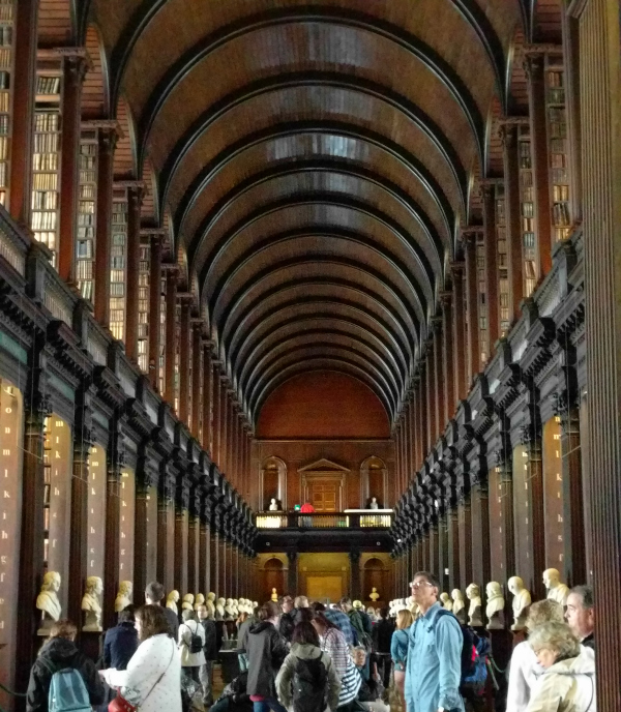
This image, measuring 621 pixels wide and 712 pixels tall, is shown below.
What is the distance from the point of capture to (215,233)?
33.8 metres

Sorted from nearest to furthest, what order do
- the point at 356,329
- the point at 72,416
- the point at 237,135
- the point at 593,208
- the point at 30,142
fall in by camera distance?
1. the point at 593,208
2. the point at 30,142
3. the point at 72,416
4. the point at 237,135
5. the point at 356,329

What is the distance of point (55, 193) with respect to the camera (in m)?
17.6

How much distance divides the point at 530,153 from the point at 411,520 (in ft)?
75.5

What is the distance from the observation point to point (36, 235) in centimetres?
1788

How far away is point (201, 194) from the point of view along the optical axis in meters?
30.3

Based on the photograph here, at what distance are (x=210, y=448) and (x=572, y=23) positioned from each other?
24.5m

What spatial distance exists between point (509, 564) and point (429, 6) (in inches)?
411

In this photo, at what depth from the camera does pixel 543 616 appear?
6336mm

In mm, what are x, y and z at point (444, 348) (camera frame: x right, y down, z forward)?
(3567, -207, 31672)

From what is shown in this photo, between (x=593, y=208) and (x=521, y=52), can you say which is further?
(x=521, y=52)

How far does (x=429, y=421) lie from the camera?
3588cm

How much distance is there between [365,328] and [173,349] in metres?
19.8

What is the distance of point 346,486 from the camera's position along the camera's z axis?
178 ft

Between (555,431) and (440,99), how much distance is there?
10.00m

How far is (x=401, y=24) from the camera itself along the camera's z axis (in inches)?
933

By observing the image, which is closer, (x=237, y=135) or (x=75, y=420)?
(x=75, y=420)

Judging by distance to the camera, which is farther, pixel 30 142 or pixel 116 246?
pixel 116 246

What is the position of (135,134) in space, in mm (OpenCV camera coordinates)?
(-3386, -4285, 22969)

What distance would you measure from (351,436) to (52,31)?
38302 mm

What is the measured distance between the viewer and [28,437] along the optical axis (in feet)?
48.2

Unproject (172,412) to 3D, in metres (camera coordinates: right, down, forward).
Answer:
(-3.16, 1.29, 27.17)

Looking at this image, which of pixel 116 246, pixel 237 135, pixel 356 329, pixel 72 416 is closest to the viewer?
pixel 72 416
